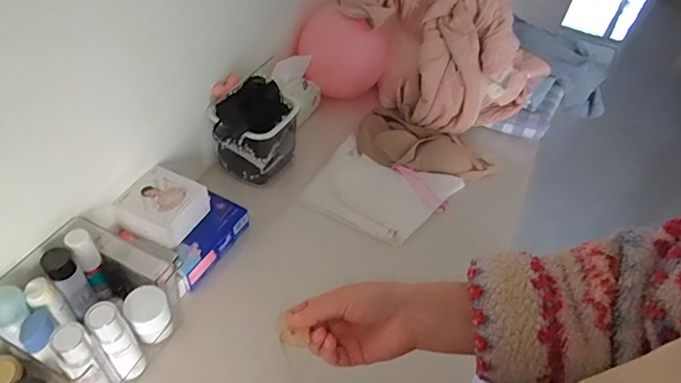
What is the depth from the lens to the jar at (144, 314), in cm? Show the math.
Opposite edges: (147, 284), (148, 344)
Physical size across the view ≈ 8.7 cm
Size in the image = √((148 − 147)² + (344 − 284)²) = 60 px
Focal length ≈ 470 px
Depth = focal length × physical size ÷ size in the image = 470 × 8.7 ÷ 60 = 68.1 cm
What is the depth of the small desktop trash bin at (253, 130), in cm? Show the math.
Opposite edges: (253, 75), (253, 184)
Physical size across the view ≈ 21.1 cm
Size in the image = 184 − 75 = 109 px
Depth = focal length × physical size ÷ size in the image = 470 × 21.1 ÷ 109 = 91.0 cm
